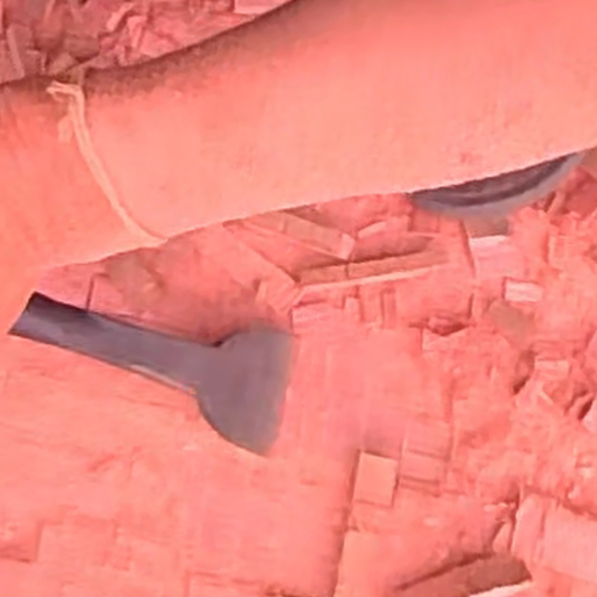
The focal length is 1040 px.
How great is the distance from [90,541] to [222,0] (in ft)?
0.838

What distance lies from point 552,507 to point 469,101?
22.7 centimetres

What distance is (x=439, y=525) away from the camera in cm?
43.9

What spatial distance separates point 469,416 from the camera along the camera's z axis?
0.448 metres

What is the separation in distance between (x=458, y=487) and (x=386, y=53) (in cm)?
23.1

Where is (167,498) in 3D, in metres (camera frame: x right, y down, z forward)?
(-0.057, 0.086, 0.451)

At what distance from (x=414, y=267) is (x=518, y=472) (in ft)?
0.324

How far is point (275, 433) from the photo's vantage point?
45.4 cm

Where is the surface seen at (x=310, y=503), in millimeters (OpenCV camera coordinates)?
(5, 88, 448)

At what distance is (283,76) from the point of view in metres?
0.272

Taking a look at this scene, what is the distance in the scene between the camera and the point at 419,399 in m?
0.453

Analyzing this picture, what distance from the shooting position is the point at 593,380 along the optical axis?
17.78 inches

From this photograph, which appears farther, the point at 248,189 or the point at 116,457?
the point at 116,457

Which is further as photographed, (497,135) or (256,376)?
(256,376)

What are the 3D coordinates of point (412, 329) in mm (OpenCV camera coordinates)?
(50, 14, 458)

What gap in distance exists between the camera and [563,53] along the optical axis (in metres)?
0.251

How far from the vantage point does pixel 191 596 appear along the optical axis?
442mm

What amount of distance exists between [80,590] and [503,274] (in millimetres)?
229

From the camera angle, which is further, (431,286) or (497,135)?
(431,286)

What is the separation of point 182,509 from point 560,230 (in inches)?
8.18

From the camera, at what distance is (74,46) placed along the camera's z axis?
0.483 m
